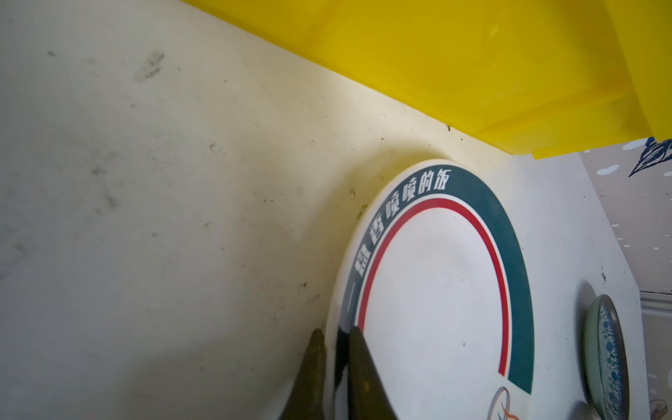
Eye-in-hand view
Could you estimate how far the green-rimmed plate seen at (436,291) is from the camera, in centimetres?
13.6 centimetres, roughly.
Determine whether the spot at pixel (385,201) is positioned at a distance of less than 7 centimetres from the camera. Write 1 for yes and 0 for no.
0
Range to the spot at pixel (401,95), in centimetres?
That's 13.8 centimetres.
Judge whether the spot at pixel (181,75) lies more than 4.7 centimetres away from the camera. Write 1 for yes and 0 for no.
1
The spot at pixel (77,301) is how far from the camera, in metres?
I'd estimate 0.062 metres.
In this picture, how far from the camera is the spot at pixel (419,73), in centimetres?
Roughly 11.9 centimetres.
